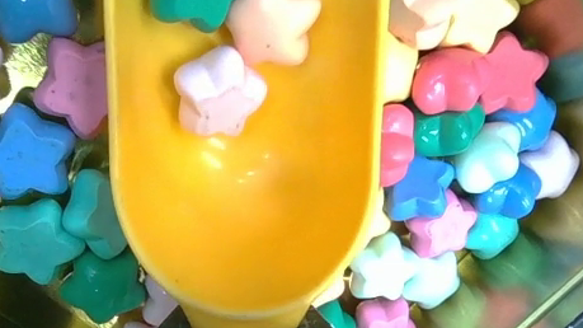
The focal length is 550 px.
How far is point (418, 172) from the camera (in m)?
0.17
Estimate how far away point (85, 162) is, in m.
0.14
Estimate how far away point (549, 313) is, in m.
0.17
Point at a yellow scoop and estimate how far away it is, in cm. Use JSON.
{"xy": [245, 206], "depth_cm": 14.1}
